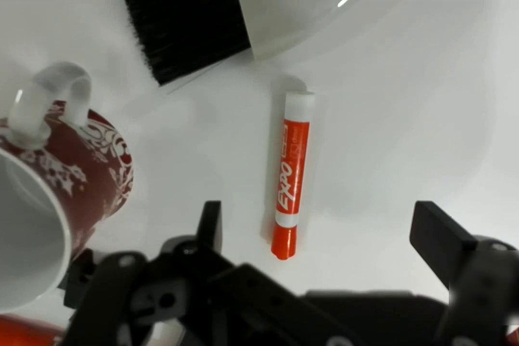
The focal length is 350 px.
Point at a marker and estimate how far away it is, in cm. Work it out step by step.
Location: (294, 168)
Opposite edges: (279, 174), (302, 177)
Span in the image = √((302 − 279)² + (177 − 174)²) = 23 px
Real span ≈ 1.6 cm
Depth = focal length × real span / span in the image = 350 × 1.6 / 23 = 24.3 cm
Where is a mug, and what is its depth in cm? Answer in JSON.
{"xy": [88, 178], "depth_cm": 18.7}
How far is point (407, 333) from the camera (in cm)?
8.3
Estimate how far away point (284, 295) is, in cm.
8.7
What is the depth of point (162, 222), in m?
0.261
